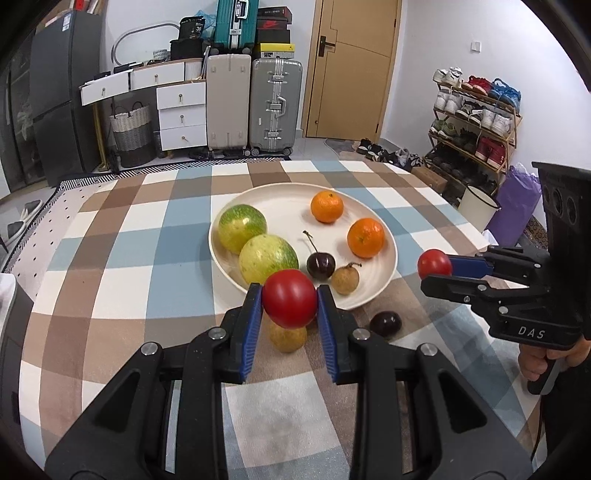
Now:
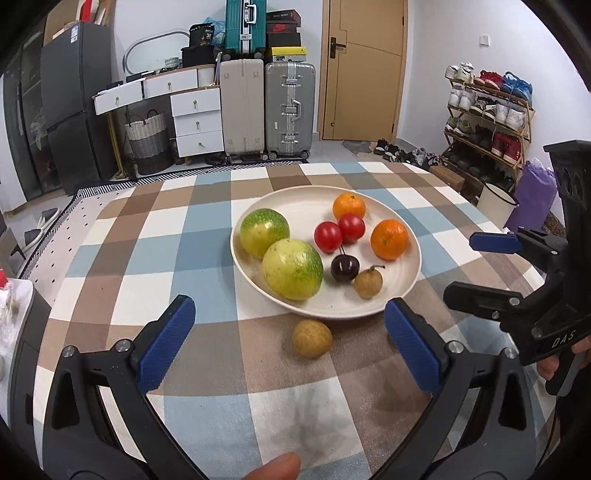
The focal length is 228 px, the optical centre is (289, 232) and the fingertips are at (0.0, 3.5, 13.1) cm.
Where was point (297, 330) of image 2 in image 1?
[272, 325]
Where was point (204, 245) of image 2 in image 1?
[183, 239]
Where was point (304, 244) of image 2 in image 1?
[280, 240]
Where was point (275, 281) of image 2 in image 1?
[251, 276]
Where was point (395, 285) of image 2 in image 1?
[371, 282]
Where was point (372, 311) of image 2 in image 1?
[346, 307]
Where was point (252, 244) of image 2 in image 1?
[230, 240]
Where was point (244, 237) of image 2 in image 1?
[222, 233]
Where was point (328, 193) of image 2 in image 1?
[308, 191]
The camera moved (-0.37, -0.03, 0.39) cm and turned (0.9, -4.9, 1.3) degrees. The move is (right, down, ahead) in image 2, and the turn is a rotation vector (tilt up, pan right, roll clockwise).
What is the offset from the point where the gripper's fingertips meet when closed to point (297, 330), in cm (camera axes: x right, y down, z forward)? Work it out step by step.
In image 1: (272, 325)
Lens distortion: small
Corrected for the turn = (272, 325) rotated by (-0.9, 4.9, -1.3) degrees = (294, 329)
Disparity in x = 294 - 297 = -3 px, too small to triangulate
Depth ≈ 17.2 cm
Right of the camera ≈ 0.7 cm
Down from the camera ≈ 8.0 cm
From the fingertips = (right, down, depth) - fingertips = (0.7, 8.0, 17.2) - (0.0, 3.5, 13.1) = (0.7, 4.5, 4.1) cm
Between the fingers? no
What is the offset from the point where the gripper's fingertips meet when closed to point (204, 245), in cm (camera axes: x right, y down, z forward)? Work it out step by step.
In image 1: (183, 239)
Lens distortion: small
Corrected for the turn = (183, 239) rotated by (-0.9, 4.9, -1.3) degrees = (206, 244)
Disparity in x = 206 - 204 = 2 px, too small to triangulate
Depth ≈ 28.5 cm
Right of the camera ≈ -11.1 cm
Down from the camera ≈ 1.8 cm
From the fingertips = (right, down, depth) - fingertips = (-11.1, 1.8, 28.5) - (0.0, 3.5, 13.1) = (-11.1, -1.7, 15.4) cm
Between the fingers? no
